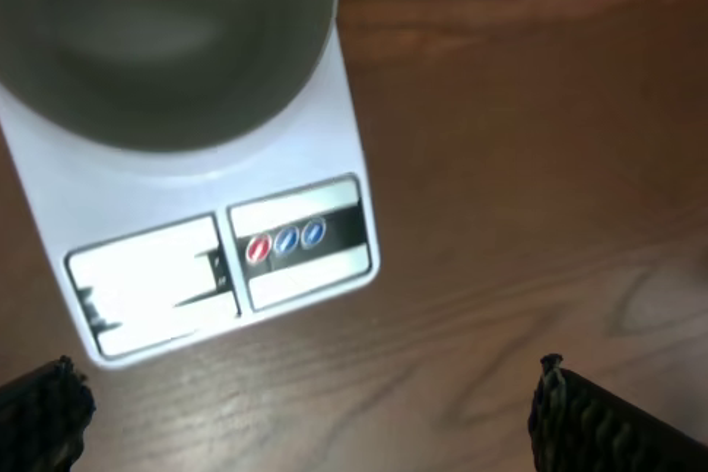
Check: the white scale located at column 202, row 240 lies to the left of the end effector?

Yes.

Is the white scale still farther away than 6 centimetres along the line the tool tip is pointing?

Yes.

